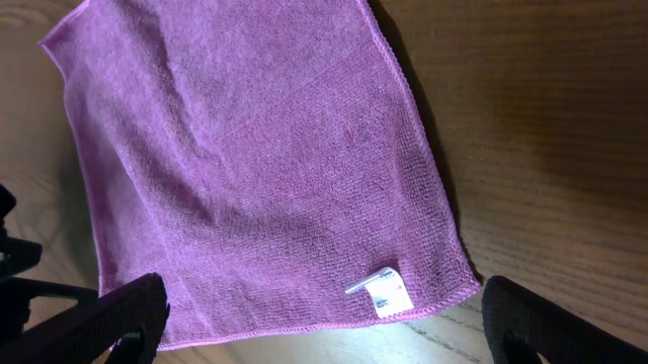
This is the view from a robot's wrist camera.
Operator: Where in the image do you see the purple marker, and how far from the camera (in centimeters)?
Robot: Not in view.
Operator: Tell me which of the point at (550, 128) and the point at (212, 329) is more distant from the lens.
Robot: point at (212, 329)
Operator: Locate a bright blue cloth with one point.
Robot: No bright blue cloth in this image.
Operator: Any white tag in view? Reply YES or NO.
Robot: YES.
